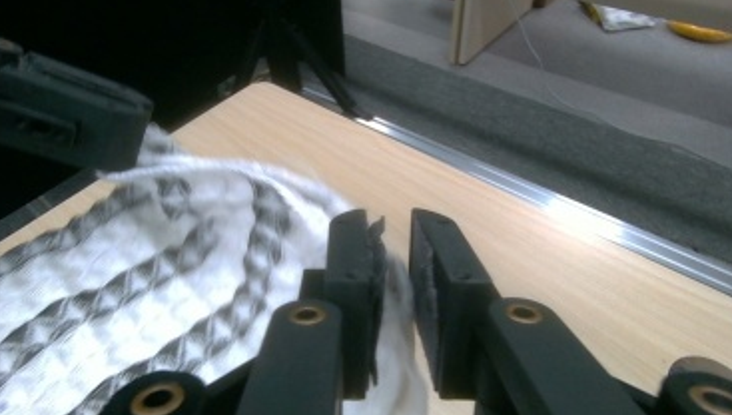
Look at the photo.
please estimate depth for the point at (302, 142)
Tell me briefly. Roughly 18.6 inches.
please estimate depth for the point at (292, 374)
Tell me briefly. Roughly 2.2 inches.
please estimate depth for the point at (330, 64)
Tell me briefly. Roughly 57.1 inches.
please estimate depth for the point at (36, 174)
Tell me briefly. Roughly 47.1 inches.
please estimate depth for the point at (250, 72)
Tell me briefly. Roughly 55.8 inches.
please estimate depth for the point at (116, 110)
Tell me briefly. Roughly 5.2 inches.
